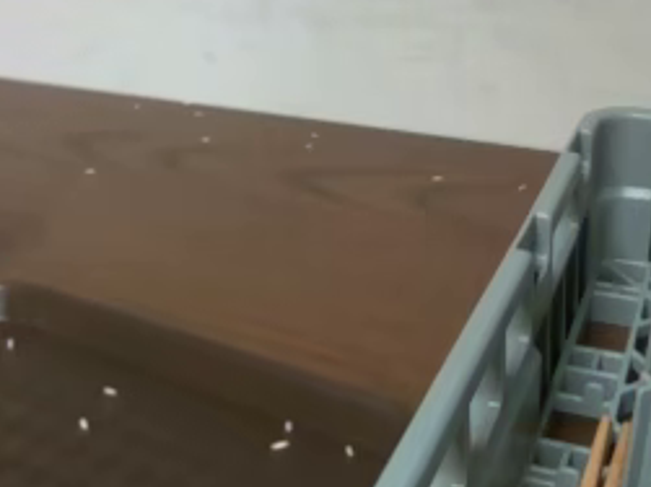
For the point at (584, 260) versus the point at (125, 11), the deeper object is the point at (125, 11).
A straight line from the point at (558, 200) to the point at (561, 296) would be 5.2 centimetres long.
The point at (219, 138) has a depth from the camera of 68.5 centimetres.
